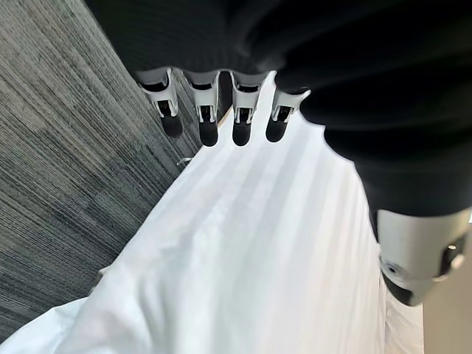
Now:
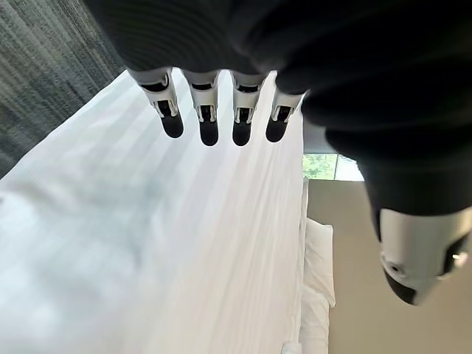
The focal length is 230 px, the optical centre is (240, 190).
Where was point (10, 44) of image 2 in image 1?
[102, 119]
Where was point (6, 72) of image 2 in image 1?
[97, 145]
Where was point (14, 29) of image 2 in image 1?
[106, 106]
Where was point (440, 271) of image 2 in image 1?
on the gripper
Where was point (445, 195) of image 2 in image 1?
on the gripper
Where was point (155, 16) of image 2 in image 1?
on the gripper
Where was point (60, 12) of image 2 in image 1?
hidden
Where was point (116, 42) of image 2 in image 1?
on the gripper
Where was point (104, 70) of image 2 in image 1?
hidden
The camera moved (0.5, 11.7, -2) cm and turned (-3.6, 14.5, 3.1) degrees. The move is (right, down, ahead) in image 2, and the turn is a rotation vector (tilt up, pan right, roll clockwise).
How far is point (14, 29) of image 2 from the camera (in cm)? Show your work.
Same point in image 1: (106, 106)
Lens distortion: too large to triangulate
Depth by eye ~ 44.6 cm
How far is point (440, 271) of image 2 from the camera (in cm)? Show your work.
Same point in image 1: it moves with the camera, so can't triangulate
Depth by eye ~ 8.6 cm
